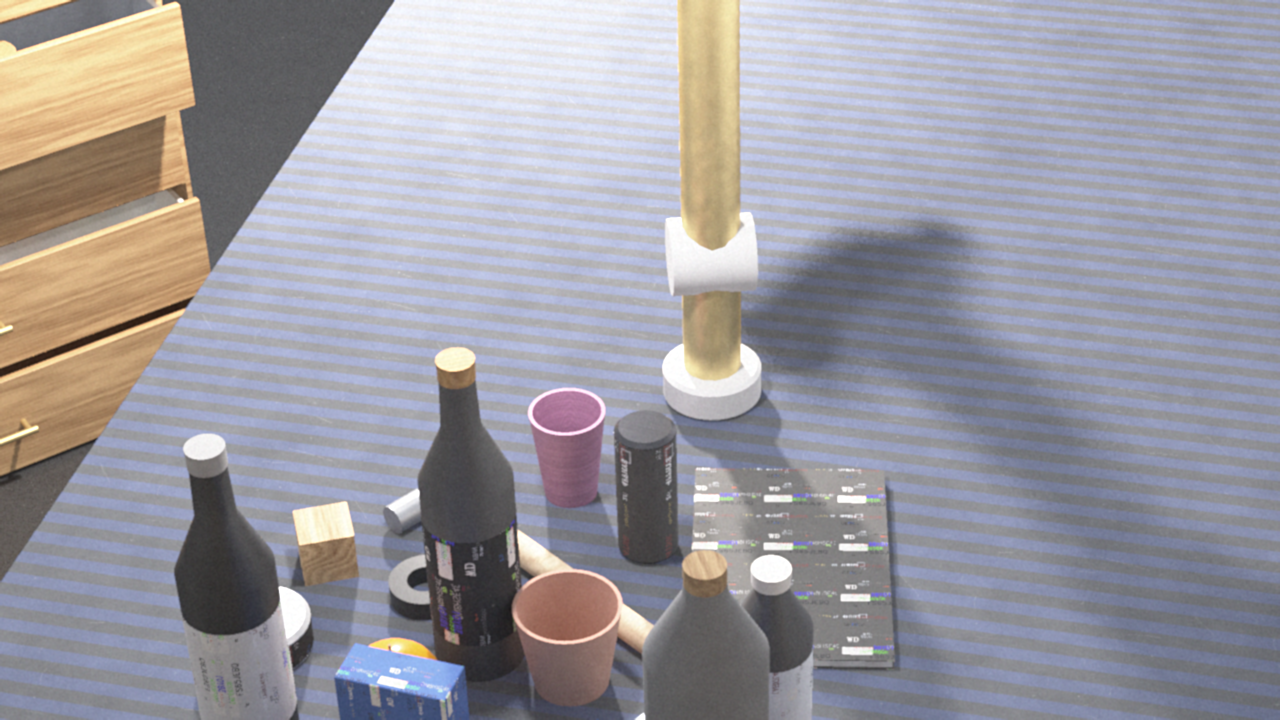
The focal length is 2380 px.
<question>Work out how far the bottle at x=231, y=601 is from the camera's viewpoint.</question>
<answer>about 1.77 m</answer>
<question>I want to know how far the can at x=646, y=486 is from the cube at x=326, y=543.</question>
<answer>about 0.28 m</answer>
<question>Distance of the cup at x=568, y=619 relative to the bottle at x=231, y=601?</question>
<answer>about 0.31 m</answer>
<question>What is the distance between the camera and the spot at pixel x=823, y=632?</question>
<answer>about 1.98 m</answer>
<question>the cube at x=326, y=543 further than 1 m from cam
Return a boolean.</question>
<answer>true</answer>
<question>Report the depth value at the spot at pixel x=593, y=660.</question>
<answer>about 1.90 m</answer>
